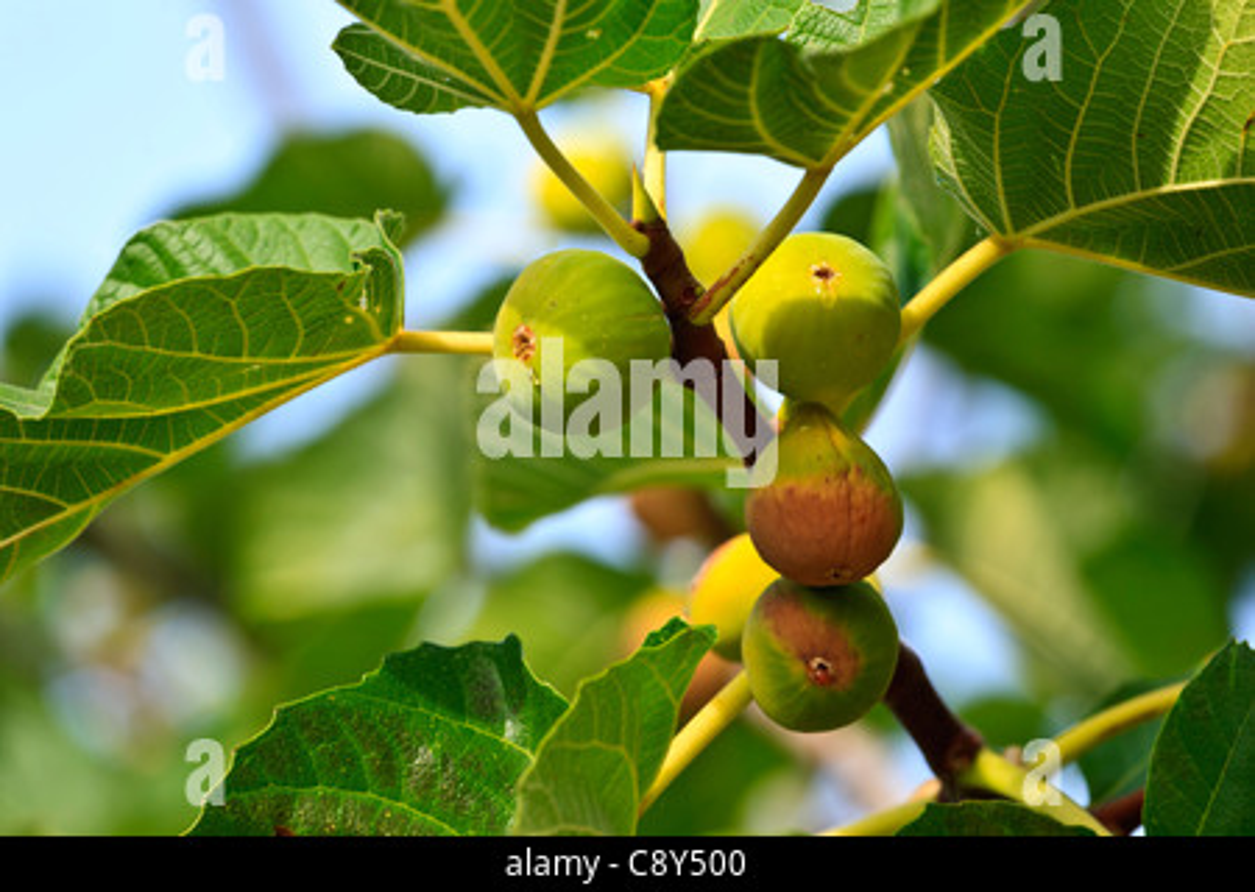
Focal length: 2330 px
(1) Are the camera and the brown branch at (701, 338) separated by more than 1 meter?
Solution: No.
